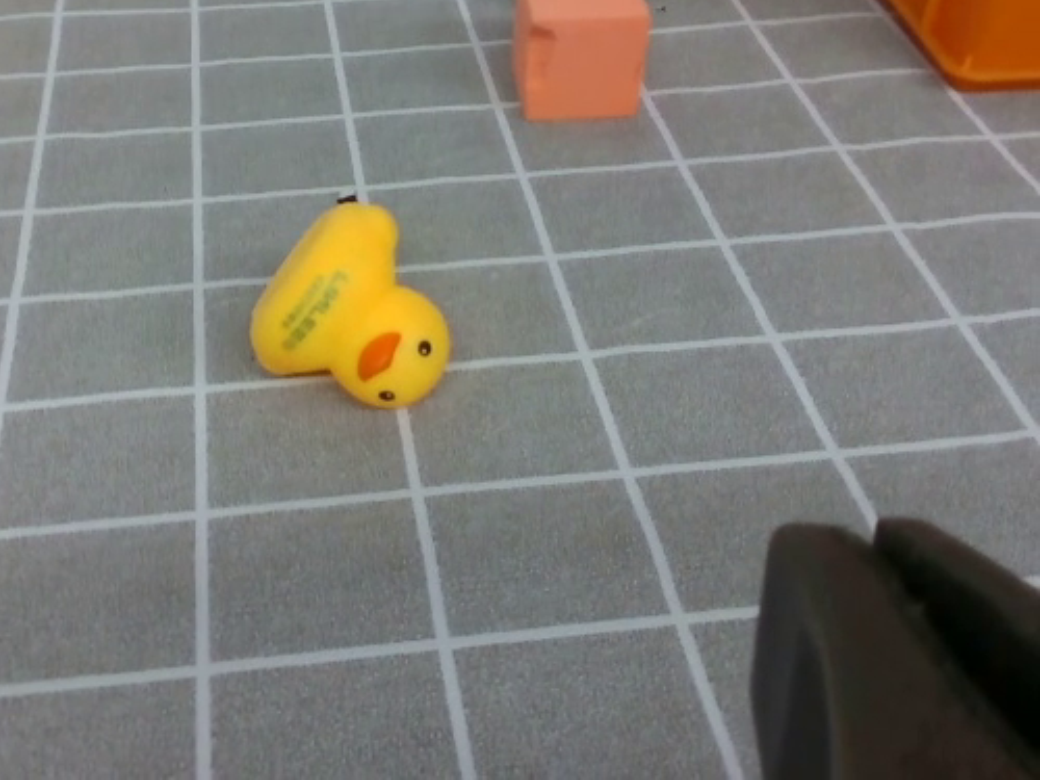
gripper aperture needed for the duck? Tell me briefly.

Close to 43 millimeters.

